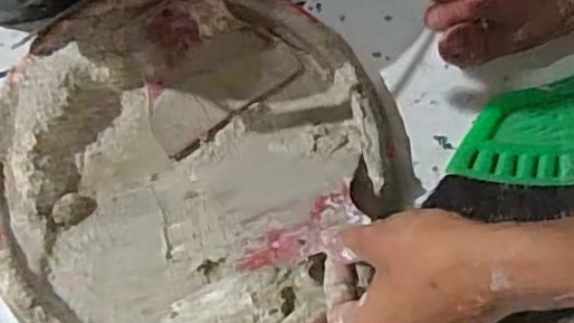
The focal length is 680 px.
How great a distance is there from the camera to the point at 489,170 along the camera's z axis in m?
0.508

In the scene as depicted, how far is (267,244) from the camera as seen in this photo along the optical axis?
18.30 inches

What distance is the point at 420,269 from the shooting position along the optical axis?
36.6 centimetres

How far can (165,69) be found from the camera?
529 millimetres

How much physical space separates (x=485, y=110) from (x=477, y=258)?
0.651ft

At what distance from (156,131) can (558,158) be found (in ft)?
1.007

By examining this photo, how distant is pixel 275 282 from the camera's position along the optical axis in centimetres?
51.2

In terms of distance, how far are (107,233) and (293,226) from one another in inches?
5.78

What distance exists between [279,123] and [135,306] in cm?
17.1

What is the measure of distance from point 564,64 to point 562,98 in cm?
3.9

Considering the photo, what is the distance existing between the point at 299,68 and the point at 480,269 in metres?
0.242

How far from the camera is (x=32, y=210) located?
0.511 meters

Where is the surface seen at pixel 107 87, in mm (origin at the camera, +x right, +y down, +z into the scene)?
(-137, -58, 533)

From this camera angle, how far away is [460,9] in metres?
0.534

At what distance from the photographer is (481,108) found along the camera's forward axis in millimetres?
525

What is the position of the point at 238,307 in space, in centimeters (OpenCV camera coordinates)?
(-3.4, 10.6, 50.8)

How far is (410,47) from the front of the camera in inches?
21.44

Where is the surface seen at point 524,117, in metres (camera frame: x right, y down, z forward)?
(0.184, -0.034, 0.516)
